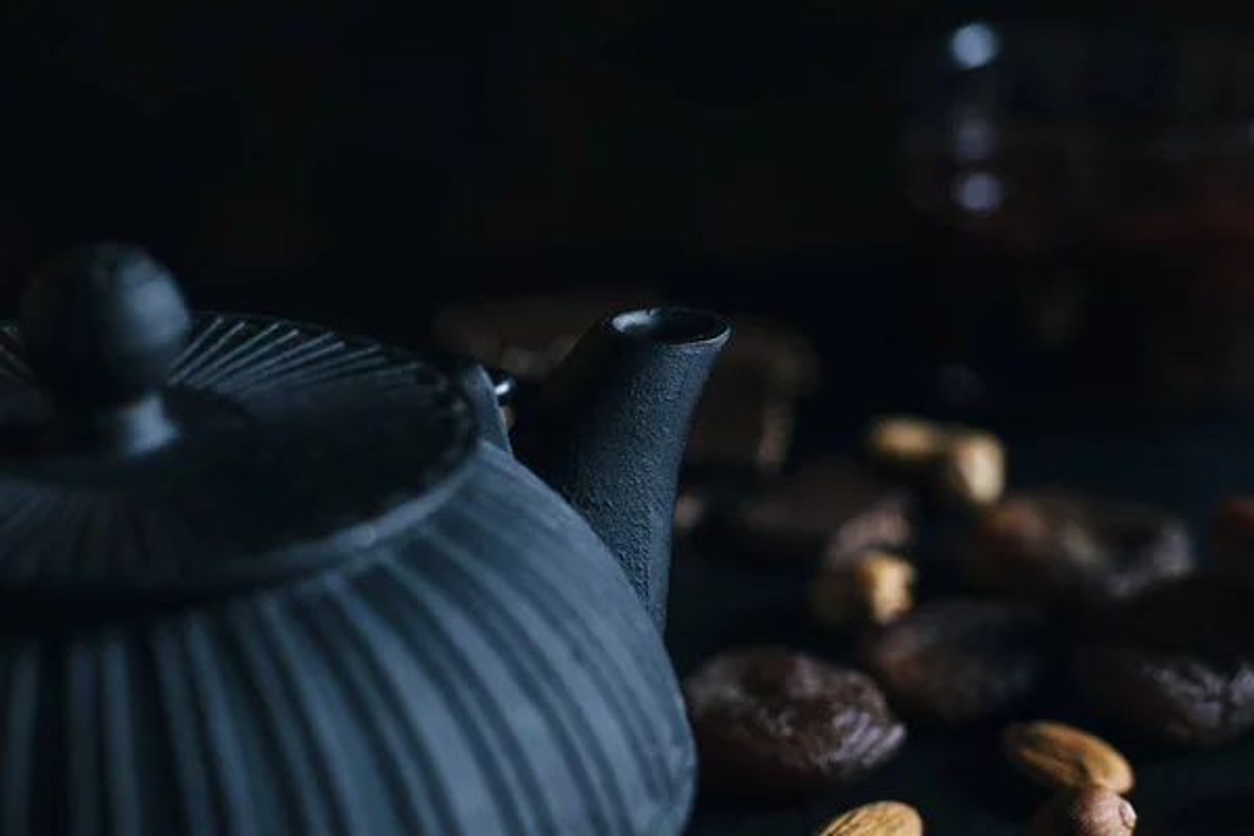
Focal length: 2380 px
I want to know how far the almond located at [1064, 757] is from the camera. 0.374 m
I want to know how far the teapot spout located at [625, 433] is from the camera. 0.316 m
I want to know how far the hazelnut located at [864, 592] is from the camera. 0.422 m
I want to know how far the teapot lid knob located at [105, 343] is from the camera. 0.269 m
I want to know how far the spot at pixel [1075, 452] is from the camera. 0.509 m
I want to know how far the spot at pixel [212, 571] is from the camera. 0.260 m
